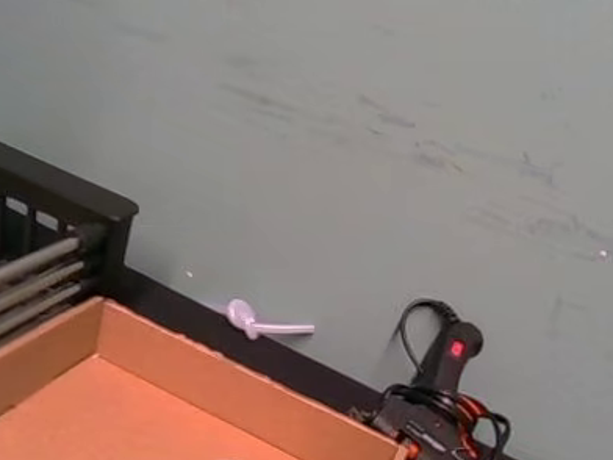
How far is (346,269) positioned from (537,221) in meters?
0.131

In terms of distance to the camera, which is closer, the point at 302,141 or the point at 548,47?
the point at 548,47

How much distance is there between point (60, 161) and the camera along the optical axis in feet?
1.656

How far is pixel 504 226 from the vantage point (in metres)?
0.379

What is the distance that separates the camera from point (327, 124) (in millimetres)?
409

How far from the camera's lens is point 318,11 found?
394mm

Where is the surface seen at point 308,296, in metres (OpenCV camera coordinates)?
(0.002, 0.049, 0.445)

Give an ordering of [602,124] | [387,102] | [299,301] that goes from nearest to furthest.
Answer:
[602,124] → [387,102] → [299,301]

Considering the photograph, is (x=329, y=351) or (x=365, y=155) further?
(x=329, y=351)

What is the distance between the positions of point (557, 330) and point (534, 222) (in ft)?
0.237

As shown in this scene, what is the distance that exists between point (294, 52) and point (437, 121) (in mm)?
101

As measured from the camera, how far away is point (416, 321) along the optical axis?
0.416 meters

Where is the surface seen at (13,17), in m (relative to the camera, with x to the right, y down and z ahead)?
(-0.216, -0.155, 0.486)

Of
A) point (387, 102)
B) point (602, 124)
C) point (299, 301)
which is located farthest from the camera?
point (299, 301)

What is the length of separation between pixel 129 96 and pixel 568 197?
310mm

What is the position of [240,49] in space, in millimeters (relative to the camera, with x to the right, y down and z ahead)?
(-43, -117, 420)

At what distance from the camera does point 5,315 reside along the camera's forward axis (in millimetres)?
314

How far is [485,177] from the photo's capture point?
0.377m

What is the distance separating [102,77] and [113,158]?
58mm

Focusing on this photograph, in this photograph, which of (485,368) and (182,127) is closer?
(485,368)

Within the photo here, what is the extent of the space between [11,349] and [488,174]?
282 millimetres

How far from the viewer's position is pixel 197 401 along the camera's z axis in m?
0.364

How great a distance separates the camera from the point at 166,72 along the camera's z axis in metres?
0.446
